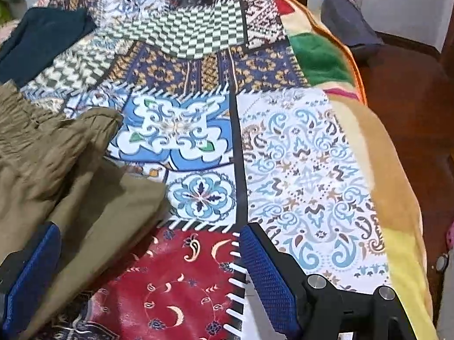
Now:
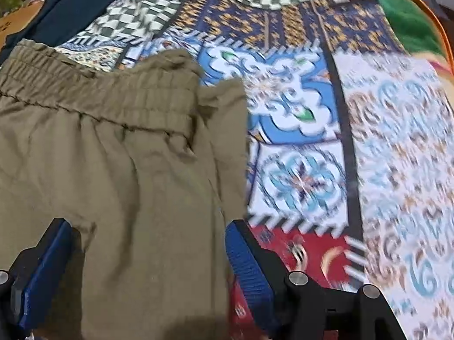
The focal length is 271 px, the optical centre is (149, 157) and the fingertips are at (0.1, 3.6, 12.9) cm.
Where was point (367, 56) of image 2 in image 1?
[266, 94]
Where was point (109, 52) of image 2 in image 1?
[53, 103]
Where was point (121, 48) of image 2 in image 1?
[62, 99]
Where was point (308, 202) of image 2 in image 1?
[204, 210]
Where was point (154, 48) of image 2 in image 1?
[89, 99]
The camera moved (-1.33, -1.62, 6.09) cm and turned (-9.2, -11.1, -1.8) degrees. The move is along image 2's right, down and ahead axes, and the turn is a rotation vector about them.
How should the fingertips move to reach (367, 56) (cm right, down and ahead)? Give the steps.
Match in image 1: (266, 94)
Lens distortion: too large to triangulate
Depth by eye ≈ 16.8 cm
Right of the camera ≈ 19.3 cm
Down from the camera ≈ -9.0 cm
From the fingertips = (right, down, depth) - fingertips = (19.3, -9.0, 16.8) - (0.1, 3.6, 12.9) = (19.2, -12.6, 3.9) cm
Would closing now pinch that exact spot? no
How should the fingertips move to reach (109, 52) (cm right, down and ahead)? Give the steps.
Match in image 1: (53, 103)
Lens distortion: small
With the camera's turn undone = (53, 103) rotated by (9.2, 11.1, 1.8) degrees = (108, 57)
Disparity in y = 57 - 52 = 5 px, too small to triangulate
Depth by eye ≈ 27.1 cm
Right of the camera ≈ -4.2 cm
Down from the camera ≈ -11.2 cm
From the fingertips = (right, down, depth) - fingertips = (-4.2, -11.2, 27.1) - (0.1, 3.6, 12.9) = (-4.3, -14.8, 14.2) cm
Would closing now pinch that exact spot? no
